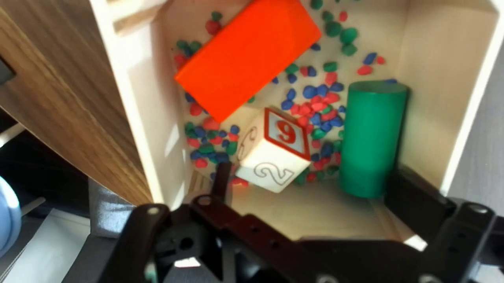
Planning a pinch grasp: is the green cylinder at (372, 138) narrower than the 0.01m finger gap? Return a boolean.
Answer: false
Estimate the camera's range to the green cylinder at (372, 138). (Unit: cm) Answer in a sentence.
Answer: The depth of the green cylinder at (372, 138) is 15.3cm.
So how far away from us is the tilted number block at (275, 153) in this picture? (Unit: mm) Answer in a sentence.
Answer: The tilted number block at (275, 153) lies at roughly 150mm from the camera.
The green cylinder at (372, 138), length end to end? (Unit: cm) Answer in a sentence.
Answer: A ruler laid along the green cylinder at (372, 138) would read about 6.6cm.
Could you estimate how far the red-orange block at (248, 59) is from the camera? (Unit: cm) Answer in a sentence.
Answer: From the lens, the red-orange block at (248, 59) is about 13.7cm away.
